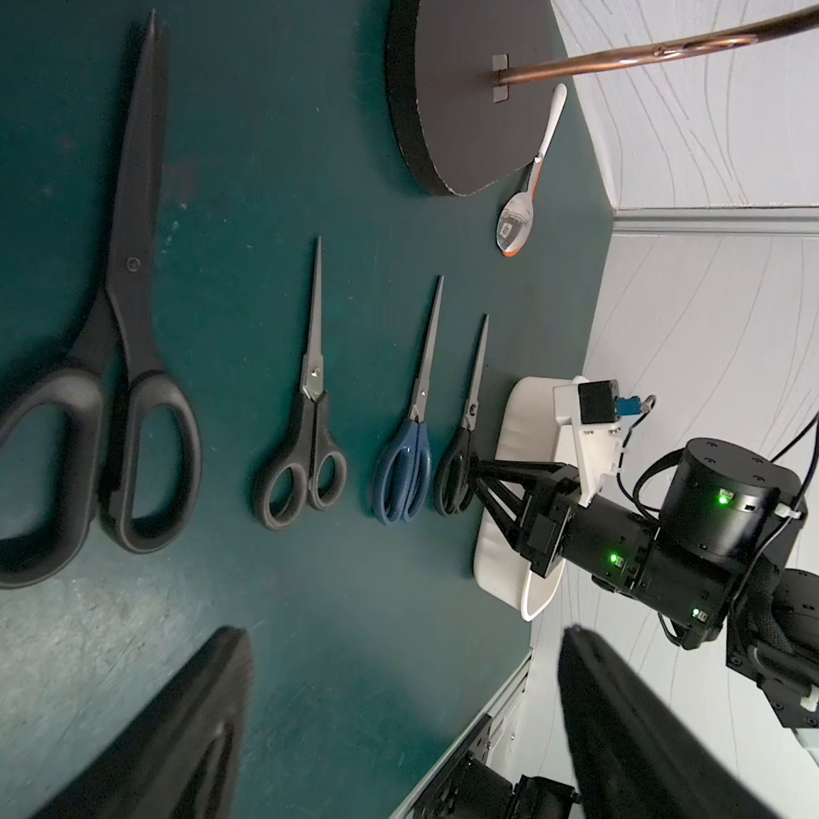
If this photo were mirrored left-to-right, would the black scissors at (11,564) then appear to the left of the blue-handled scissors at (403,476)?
No.
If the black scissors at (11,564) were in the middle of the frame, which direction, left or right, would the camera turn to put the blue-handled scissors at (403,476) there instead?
Right.
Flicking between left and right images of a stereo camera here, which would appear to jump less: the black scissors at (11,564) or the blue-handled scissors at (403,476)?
The blue-handled scissors.
